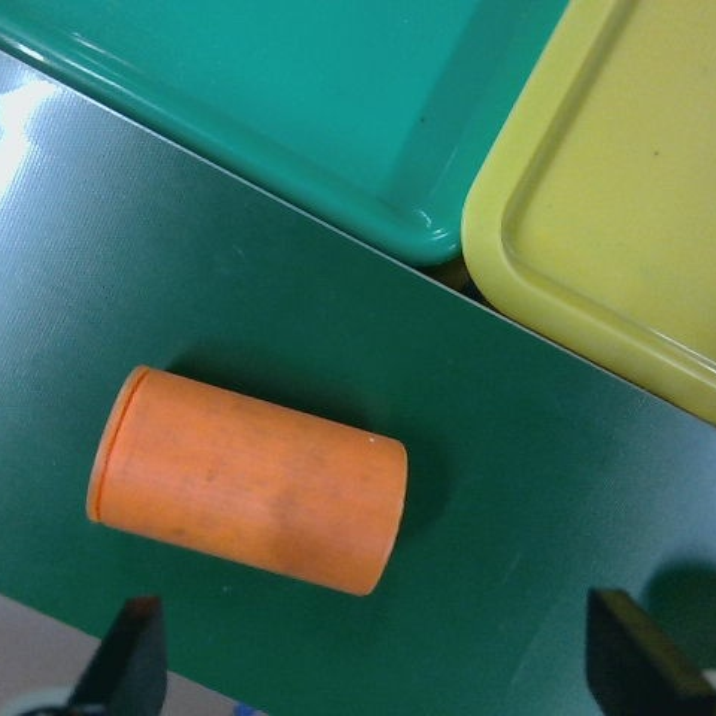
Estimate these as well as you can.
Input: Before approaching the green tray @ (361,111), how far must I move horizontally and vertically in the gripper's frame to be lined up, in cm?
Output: 0.4 centimeters right, then 14.1 centimeters up.
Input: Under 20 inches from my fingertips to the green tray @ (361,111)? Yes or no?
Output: Yes.
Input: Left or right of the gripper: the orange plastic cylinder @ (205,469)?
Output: Left.
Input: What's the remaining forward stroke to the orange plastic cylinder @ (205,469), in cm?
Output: Roughly 2.4 centimeters.
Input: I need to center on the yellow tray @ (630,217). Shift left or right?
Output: Right.
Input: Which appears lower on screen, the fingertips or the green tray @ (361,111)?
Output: The fingertips.
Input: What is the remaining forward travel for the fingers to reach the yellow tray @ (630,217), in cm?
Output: Roughly 13.1 centimeters.
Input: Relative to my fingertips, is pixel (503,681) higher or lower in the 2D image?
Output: Lower.
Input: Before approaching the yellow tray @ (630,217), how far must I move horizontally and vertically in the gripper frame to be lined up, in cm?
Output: 11.3 centimeters right, then 10.1 centimeters up.
